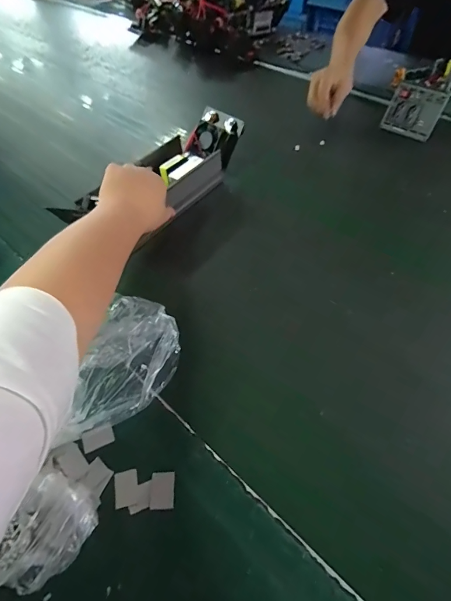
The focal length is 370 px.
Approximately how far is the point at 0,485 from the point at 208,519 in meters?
0.20

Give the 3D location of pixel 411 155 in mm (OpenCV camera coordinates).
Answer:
(409, -318, 814)

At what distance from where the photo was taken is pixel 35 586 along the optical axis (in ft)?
1.03

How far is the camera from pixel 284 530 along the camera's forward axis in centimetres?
33.5

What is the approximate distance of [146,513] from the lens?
0.35m

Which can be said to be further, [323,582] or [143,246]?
[143,246]

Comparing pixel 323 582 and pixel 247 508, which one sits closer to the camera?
pixel 323 582

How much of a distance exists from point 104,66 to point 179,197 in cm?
74.1

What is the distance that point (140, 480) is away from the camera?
36.8 centimetres

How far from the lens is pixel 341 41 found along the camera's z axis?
0.82 metres

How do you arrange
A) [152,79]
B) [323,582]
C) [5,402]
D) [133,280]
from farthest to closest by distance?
1. [152,79]
2. [133,280]
3. [323,582]
4. [5,402]

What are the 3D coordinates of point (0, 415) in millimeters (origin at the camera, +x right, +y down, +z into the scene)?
(-137, 70, 226)

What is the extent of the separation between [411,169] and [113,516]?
0.86m

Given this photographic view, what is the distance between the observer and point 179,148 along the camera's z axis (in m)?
0.67

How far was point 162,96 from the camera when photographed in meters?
0.96

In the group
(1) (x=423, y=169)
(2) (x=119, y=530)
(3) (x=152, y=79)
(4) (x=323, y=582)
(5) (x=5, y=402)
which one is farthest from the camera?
(3) (x=152, y=79)

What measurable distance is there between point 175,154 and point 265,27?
798 millimetres

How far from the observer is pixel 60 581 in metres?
0.32

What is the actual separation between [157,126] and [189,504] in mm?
835

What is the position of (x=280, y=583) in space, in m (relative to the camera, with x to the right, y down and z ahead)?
(0.046, 0.239, 0.313)

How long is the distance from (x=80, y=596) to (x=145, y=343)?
236 mm

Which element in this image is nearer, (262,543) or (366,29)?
(262,543)

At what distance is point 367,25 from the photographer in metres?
0.85
